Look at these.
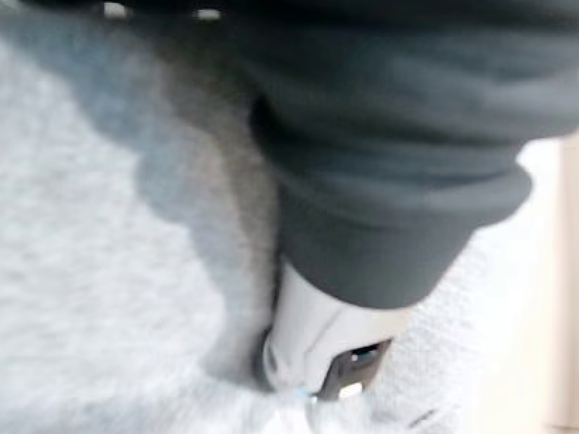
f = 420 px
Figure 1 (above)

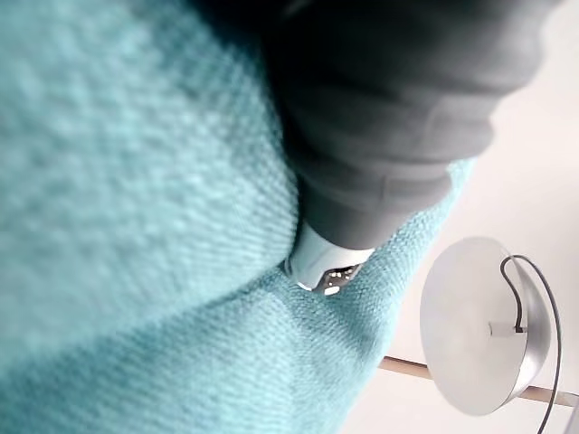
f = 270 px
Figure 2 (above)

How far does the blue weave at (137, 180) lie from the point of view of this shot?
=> Maybe 69mm.
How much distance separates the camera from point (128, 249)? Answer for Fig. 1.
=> 77mm, roughly.
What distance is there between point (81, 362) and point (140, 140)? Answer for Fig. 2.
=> About 55mm.
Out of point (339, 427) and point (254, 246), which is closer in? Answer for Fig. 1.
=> Point (254, 246), I think.
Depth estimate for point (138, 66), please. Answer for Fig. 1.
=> Somewhere near 79mm.
